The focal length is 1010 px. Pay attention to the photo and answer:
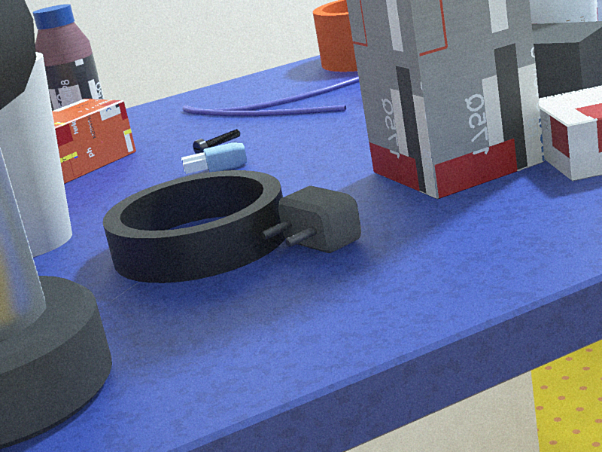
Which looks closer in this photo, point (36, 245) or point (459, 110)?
point (459, 110)

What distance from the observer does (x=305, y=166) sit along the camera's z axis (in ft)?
2.065

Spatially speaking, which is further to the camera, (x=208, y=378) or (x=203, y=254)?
(x=203, y=254)

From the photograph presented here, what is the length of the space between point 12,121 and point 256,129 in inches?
9.20

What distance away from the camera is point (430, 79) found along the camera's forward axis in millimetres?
513

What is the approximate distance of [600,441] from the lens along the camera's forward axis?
5.807 ft

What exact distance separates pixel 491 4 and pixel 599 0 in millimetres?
333

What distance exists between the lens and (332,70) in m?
0.864

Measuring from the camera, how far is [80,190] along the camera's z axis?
26.26 inches

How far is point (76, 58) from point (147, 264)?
1.133 feet

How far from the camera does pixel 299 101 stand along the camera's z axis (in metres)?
0.787

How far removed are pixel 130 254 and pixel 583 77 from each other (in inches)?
11.53

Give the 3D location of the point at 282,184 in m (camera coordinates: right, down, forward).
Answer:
(-0.011, -0.024, 0.603)

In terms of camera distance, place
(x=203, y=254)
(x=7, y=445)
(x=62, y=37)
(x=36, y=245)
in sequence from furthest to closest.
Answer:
(x=62, y=37), (x=36, y=245), (x=203, y=254), (x=7, y=445)

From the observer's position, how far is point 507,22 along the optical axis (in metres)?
0.524

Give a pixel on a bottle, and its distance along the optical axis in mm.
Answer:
(65, 57), 784 mm

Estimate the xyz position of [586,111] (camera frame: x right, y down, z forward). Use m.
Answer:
(0.149, -0.060, 0.529)

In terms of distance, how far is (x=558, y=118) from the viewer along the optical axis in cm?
52.6
